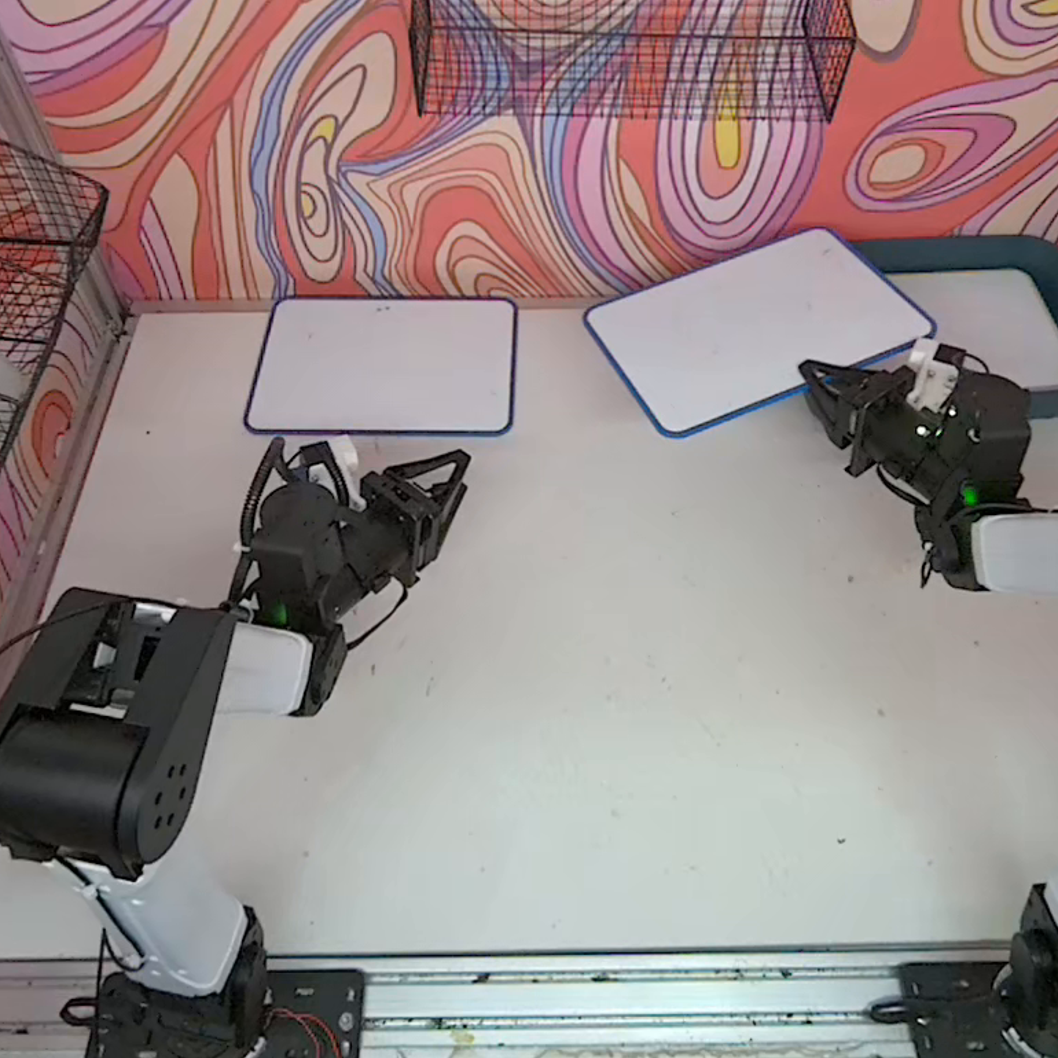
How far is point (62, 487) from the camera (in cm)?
110.9
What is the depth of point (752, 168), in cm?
113.1
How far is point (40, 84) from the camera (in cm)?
102.6
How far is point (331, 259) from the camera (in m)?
1.219
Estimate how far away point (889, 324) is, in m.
1.024
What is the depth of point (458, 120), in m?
1.086
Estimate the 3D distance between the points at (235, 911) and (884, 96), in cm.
95.2
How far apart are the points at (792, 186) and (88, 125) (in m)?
0.771
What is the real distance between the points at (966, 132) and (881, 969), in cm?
82.4
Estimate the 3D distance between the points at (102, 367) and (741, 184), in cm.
79.3
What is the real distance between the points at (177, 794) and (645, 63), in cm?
81.0
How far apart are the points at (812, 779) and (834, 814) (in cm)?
3.2
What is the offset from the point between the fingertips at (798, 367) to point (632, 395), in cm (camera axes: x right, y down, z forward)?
-15.7, 2.6, 1.1
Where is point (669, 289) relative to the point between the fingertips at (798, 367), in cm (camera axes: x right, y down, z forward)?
-10.9, -8.7, 11.2
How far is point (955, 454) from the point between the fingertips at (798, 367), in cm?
19.3
